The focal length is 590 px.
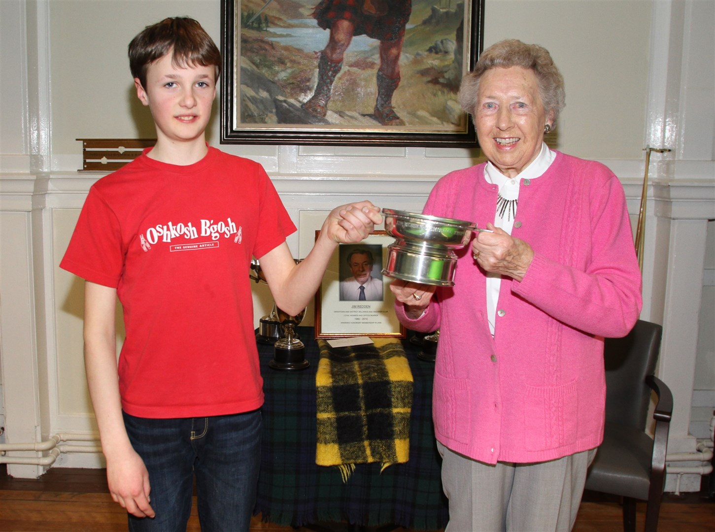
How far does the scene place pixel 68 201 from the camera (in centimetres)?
286

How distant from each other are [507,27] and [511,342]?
6.20 ft

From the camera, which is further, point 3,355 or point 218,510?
point 3,355

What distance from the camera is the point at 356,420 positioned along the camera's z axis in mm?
2219

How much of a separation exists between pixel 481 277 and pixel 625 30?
6.38ft

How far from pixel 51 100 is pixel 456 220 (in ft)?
7.70

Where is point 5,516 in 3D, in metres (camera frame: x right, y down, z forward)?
(-1.56, 1.11, 2.60)

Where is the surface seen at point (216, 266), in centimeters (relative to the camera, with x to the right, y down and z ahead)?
(-32, 0, 133)

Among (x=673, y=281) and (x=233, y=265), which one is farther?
(x=673, y=281)

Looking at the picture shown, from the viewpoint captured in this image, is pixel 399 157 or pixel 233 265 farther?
pixel 399 157

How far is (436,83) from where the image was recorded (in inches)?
108

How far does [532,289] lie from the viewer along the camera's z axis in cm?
134

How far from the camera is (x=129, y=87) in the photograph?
2.79 metres

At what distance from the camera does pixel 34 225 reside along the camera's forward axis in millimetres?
2783

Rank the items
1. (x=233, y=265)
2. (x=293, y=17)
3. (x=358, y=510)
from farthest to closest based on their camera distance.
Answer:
(x=293, y=17) → (x=358, y=510) → (x=233, y=265)

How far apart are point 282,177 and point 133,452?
1720mm

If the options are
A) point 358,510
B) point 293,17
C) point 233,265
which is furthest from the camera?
point 293,17

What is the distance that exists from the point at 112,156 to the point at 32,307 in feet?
2.67

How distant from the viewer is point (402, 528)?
255 centimetres

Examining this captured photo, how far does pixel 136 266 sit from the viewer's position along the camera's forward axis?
4.24 ft

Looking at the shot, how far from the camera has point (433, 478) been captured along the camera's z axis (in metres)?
2.25

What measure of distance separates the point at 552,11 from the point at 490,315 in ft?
6.28

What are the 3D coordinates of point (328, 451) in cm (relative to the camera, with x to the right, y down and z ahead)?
(-11, 70, 220)
